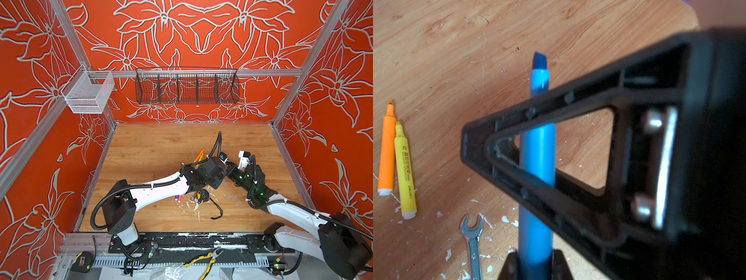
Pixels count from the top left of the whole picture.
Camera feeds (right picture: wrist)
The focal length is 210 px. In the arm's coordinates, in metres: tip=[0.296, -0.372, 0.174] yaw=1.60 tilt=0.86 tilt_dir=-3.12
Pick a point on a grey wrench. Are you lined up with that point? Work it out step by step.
Grey wrench: pixel (474, 260)
Going straight down, the gripper lands at: (529, 263)
Gap right in the picture ≈ -0.061 m
Gap up in the picture ≈ -0.011 m
Picture right, in the arm's axes = (cos(yaw), sin(yaw)) = (cos(1.60), sin(1.60)) = (-0.029, 1.000)
Picture up, in the arm's axes = (-sin(yaw), cos(yaw)) = (-1.000, -0.029)
Move = gap right · picture right + gap up · picture up = -0.061 · (-0.029, 1.000) + (-0.011) · (-1.000, -0.029) = (0.013, -0.061) m
Target = tip + move = (0.296, -0.372) + (0.013, -0.061) = (0.309, -0.433) m
Length of the move = √(0.013² + (-0.061)²) = 0.062 m
Lined up (within 0.02 m)? 0.062 ≥ 0.02, so no
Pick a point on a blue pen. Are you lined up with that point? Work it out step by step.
Blue pen: pixel (538, 158)
Going straight down, the gripper lands at: (529, 263)
Gap right in the picture ≈ 0.003 m
Gap up in the picture ≈ 0.038 m
Picture right, in the arm's axes = (cos(yaw), sin(yaw)) = (cos(1.60), sin(1.60)) = (-0.029, 1.000)
Picture up, in the arm's axes = (-sin(yaw), cos(yaw)) = (-1.000, -0.029)
Move = gap right · picture right + gap up · picture up = 0.003 · (-0.029, 1.000) + 0.038 · (-1.000, -0.029) = (-0.038, 0.002) m
Target = tip + move = (0.296, -0.372) + (-0.038, 0.002) = (0.258, -0.370) m
Length of the move = √((-0.038)² + 0.002²) = 0.038 m
Lined up (within 0.02 m)? 0.038 ≥ 0.02, so no
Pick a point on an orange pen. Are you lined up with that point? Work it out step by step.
Orange pen: pixel (387, 152)
Going straight down, the gripper lands at: (529, 263)
Gap right in the picture ≈ -0.180 m
Gap up in the picture ≈ 0.105 m
Picture right, in the arm's axes = (cos(yaw), sin(yaw)) = (cos(1.60), sin(1.60)) = (-0.029, 1.000)
Picture up, in the arm's axes = (-sin(yaw), cos(yaw)) = (-1.000, -0.029)
Move = gap right · picture right + gap up · picture up = -0.180 · (-0.029, 1.000) + 0.105 · (-1.000, -0.029) = (-0.100, -0.183) m
Target = tip + move = (0.296, -0.372) + (-0.100, -0.183) = (0.196, -0.555) m
Length of the move = √((-0.100)² + (-0.183)²) = 0.209 m
Lined up (within 0.02 m)? 0.209 ≥ 0.02, so no
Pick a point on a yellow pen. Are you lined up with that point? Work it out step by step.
Yellow pen: pixel (405, 174)
Going straight down, the gripper lands at: (529, 263)
Gap right in the picture ≈ -0.151 m
Gap up in the picture ≈ 0.077 m
Picture right, in the arm's axes = (cos(yaw), sin(yaw)) = (cos(1.60), sin(1.60)) = (-0.029, 1.000)
Picture up, in the arm's axes = (-sin(yaw), cos(yaw)) = (-1.000, -0.029)
Move = gap right · picture right + gap up · picture up = -0.151 · (-0.029, 1.000) + 0.077 · (-1.000, -0.029) = (-0.073, -0.153) m
Target = tip + move = (0.296, -0.372) + (-0.073, -0.153) = (0.223, -0.525) m
Length of the move = √((-0.073)² + (-0.153)²) = 0.170 m
Lined up (within 0.02 m)? 0.170 ≥ 0.02, so no
